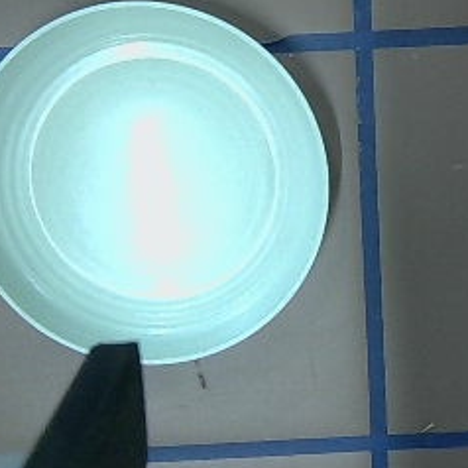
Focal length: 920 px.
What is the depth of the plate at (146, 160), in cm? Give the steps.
Physical span: about 19.5 cm
Edges: (143, 2), (143, 360)
Apparent span = 360 - 2 = 358 px
Depth = focal length * physical span / apparent span = 920 * 19.5 / 358 = 50.1 cm
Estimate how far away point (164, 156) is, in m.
0.506
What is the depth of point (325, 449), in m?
0.542
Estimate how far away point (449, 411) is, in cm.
53.9
